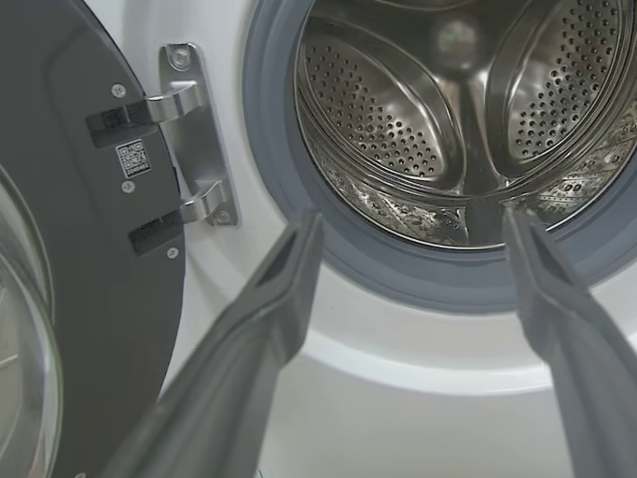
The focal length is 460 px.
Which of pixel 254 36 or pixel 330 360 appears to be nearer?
pixel 254 36

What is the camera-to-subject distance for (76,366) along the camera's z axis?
0.318 metres

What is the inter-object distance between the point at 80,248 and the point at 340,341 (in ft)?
0.757

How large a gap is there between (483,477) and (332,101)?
0.547 m

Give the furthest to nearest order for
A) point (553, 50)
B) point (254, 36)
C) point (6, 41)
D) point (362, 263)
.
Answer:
point (553, 50)
point (362, 263)
point (254, 36)
point (6, 41)

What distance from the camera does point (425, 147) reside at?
71.8 cm

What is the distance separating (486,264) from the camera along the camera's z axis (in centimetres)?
41.6

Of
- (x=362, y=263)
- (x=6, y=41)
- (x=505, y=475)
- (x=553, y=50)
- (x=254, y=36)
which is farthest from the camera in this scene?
(x=553, y=50)

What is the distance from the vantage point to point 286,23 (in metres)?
0.300

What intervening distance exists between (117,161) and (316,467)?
39.3 centimetres

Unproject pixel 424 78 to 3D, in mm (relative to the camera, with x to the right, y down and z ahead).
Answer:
(153, -235, 650)

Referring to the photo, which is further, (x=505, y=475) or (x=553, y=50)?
(x=553, y=50)

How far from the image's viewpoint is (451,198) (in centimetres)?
74.5

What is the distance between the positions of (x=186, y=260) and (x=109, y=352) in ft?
0.313

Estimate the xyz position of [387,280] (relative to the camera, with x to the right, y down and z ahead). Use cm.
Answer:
(5.9, 3.6, 39.7)

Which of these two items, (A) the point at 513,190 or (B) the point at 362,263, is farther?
(A) the point at 513,190

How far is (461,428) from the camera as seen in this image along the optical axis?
45.3 cm

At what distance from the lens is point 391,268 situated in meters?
0.394

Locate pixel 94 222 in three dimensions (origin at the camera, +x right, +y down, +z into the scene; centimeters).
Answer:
(-12.7, -1.1, 30.2)

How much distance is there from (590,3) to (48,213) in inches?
25.51

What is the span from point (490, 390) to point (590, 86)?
1.550ft

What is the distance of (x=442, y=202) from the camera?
747mm

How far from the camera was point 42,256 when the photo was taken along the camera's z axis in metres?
0.287
